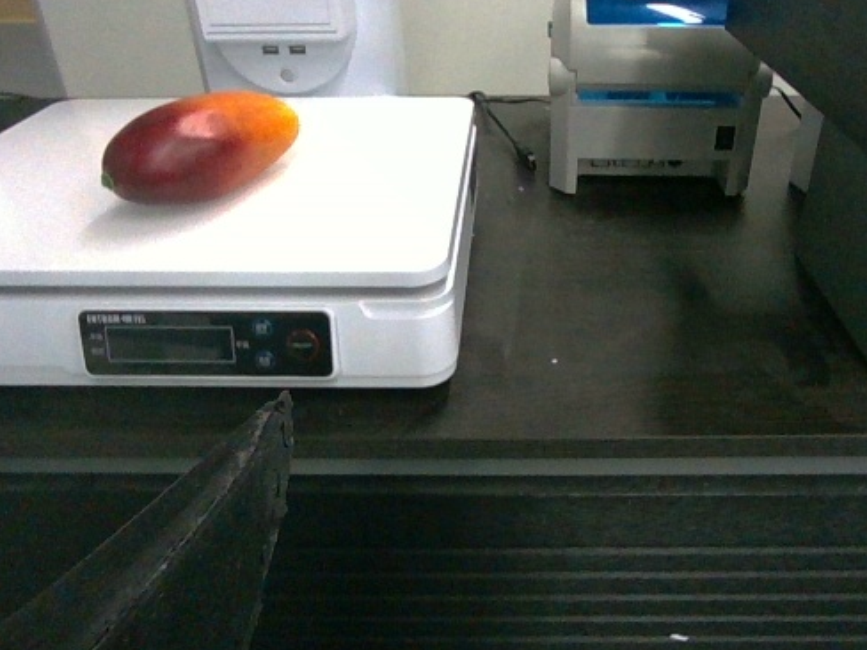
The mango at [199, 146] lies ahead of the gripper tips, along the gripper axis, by 296 millimetres.
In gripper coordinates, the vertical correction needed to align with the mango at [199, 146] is 76 millimetres down.
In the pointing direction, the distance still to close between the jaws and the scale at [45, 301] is 223 millimetres.
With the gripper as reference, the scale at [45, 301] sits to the left.
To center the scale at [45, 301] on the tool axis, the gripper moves 251 millimetres left and 132 millimetres down.
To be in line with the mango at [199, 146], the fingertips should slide 187 millimetres left.
